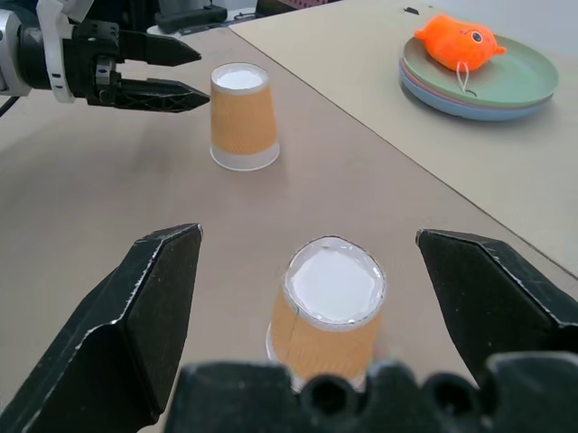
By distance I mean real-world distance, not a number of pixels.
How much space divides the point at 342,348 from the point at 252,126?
23.2 cm

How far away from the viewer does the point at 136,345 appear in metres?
0.060

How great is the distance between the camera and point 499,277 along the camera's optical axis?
0.068 meters

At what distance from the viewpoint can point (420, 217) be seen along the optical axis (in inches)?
12.92

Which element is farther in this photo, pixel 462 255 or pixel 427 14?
pixel 427 14

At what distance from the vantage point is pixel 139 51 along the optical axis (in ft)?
1.071

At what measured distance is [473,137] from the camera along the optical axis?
1.356ft

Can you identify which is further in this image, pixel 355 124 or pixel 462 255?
pixel 355 124

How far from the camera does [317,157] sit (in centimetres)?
38.4

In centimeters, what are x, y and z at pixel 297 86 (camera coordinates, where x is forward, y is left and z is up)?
(49.0, -1.5, 17.4)

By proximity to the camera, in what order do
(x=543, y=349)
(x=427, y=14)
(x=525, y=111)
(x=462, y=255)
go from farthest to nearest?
(x=427, y=14), (x=525, y=111), (x=462, y=255), (x=543, y=349)

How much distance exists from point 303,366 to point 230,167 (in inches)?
8.77

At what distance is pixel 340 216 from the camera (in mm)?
326

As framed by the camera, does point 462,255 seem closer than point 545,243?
Yes

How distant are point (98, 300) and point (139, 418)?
23mm

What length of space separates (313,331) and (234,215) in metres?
0.170

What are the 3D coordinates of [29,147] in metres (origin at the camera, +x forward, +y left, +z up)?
(0.372, 0.271, 0.070)

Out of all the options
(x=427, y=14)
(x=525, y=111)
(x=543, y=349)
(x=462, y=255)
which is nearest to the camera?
(x=543, y=349)

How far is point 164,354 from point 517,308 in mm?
67

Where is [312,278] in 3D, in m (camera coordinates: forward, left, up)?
(0.180, -0.013, -0.032)

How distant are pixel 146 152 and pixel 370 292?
29.4 cm

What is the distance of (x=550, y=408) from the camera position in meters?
0.045

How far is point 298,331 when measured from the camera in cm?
18.1
